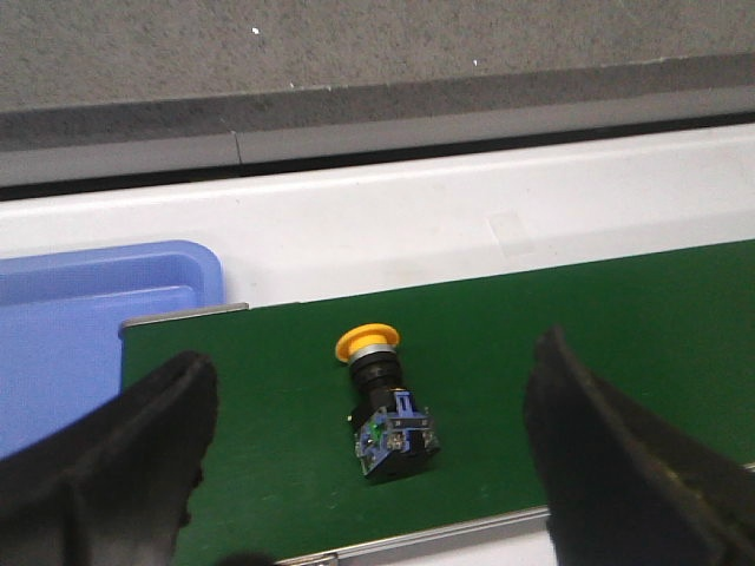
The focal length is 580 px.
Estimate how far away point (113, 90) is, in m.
0.445
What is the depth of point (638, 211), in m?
0.527
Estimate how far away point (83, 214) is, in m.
0.491
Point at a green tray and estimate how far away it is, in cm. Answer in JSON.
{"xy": [662, 323], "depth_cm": 37.9}
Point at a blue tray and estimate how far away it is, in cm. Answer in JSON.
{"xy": [64, 301], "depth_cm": 43.8}
